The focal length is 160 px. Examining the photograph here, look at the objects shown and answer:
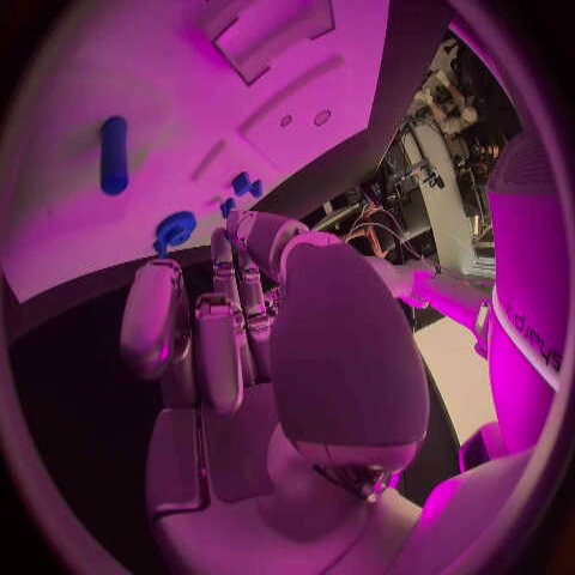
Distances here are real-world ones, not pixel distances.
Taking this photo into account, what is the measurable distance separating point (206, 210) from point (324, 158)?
21.7 centimetres

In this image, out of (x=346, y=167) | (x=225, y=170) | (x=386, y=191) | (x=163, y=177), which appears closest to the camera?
(x=163, y=177)

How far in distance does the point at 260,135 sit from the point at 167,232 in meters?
0.157

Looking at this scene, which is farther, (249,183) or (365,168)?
(365,168)

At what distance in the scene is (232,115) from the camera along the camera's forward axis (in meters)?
0.102

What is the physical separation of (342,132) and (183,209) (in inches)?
9.57

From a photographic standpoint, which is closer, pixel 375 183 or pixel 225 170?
pixel 225 170

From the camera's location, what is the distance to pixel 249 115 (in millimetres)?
111

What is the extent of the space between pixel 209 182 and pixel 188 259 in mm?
265

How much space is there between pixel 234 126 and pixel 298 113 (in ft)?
0.221

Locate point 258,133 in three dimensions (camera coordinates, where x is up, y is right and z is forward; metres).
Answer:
(0.125, -0.025, 0.135)

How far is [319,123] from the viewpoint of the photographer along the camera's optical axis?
0.509ft

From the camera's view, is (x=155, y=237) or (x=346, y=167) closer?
(x=155, y=237)

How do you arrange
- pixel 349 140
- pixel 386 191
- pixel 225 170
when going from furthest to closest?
pixel 386 191 > pixel 349 140 > pixel 225 170

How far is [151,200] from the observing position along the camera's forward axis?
0.128m

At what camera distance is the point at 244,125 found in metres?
0.119

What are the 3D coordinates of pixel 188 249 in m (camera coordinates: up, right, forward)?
(0.070, -0.215, 0.329)

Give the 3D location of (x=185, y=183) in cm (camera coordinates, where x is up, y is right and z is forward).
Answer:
(9.1, -10.6, 14.3)

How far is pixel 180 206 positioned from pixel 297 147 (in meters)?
0.167

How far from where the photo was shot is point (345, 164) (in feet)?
1.064

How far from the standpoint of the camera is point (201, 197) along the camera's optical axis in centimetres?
18.5

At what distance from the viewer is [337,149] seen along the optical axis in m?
0.239

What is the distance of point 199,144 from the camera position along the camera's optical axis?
0.110m
